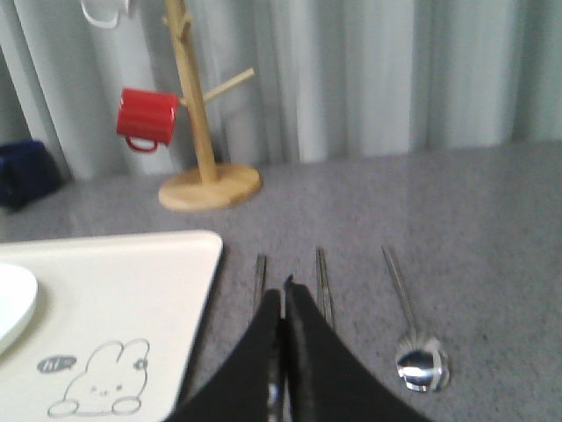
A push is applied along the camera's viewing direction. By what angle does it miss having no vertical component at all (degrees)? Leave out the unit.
28
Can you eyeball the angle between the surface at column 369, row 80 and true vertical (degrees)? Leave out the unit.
2
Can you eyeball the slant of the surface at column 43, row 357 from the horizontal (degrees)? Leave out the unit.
1
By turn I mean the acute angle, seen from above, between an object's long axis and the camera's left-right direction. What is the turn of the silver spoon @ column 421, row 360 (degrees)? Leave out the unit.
82
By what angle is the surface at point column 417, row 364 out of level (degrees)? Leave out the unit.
2
